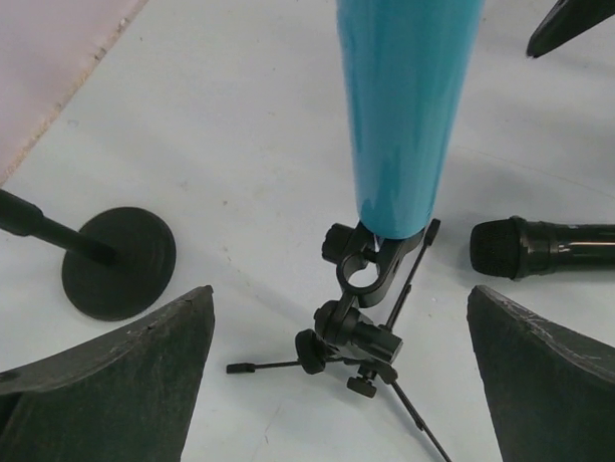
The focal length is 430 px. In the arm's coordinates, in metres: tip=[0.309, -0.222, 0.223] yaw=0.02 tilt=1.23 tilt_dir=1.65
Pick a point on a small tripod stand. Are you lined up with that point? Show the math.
Small tripod stand: at (346, 340)
Where the gripper would land if lowered straight down: (350, 308)
Error right in the image ≈ -0.002 m
Error up in the image ≈ -0.011 m
Image right, in the arm's axes = (cos(yaw), sin(yaw)) = (cos(0.02), sin(0.02)) = (1.000, 0.020)
Image up, in the arm's axes = (-sin(yaw), cos(yaw)) = (-0.020, 1.000)
Move = error right × image right + error up × image up = -0.002 × (1.000, 0.020) + (-0.011) × (-0.020, 1.000) = (-0.002, -0.011) m
Goal = tip + move = (0.309, -0.222) + (-0.002, -0.011) = (0.307, -0.233) m
Distance to move = √((-0.002)² + (-0.011)²) = 0.011 m
Lined up (within 0.02 m)? 0.011 < 0.02, so yes
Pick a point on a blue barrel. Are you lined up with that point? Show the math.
Blue barrel: at (405, 37)
Where the gripper would land if lowered straight down: (350, 308)
Error right in the image ≈ 0.029 m
Error up in the image ≈ 0.040 m
Image right, in the arm's axes = (cos(yaw), sin(yaw)) = (cos(0.02), sin(0.02)) = (1.000, 0.020)
Image up, in the arm's axes = (-sin(yaw), cos(yaw)) = (-0.020, 1.000)
Move = error right × image right + error up × image up = 0.029 × (1.000, 0.020) + 0.040 × (-0.020, 1.000) = (0.028, 0.041) m
Goal = tip + move = (0.309, -0.222) + (0.028, 0.041) = (0.337, -0.181) m
Distance to move = √(0.028² + 0.041²) = 0.050 m
Lined up (within 0.02 m)? 0.050 ≥ 0.02, so no
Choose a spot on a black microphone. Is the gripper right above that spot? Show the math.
Black microphone: at (521, 248)
Where the gripper would land if lowered straight down: (350, 308)
Error right in the image ≈ 0.101 m
Error up in the image ≈ 0.069 m
Image right, in the arm's axes = (cos(yaw), sin(yaw)) = (cos(0.02), sin(0.02)) = (1.000, 0.020)
Image up, in the arm's axes = (-sin(yaw), cos(yaw)) = (-0.020, 1.000)
Move = error right × image right + error up × image up = 0.101 × (1.000, 0.020) + 0.069 × (-0.020, 1.000) = (0.100, 0.071) m
Goal = tip + move = (0.309, -0.222) + (0.100, 0.071) = (0.409, -0.151) m
Distance to move = √(0.100² + 0.071²) = 0.123 m
Lined up (within 0.02 m)? 0.123 ≥ 0.02, so no
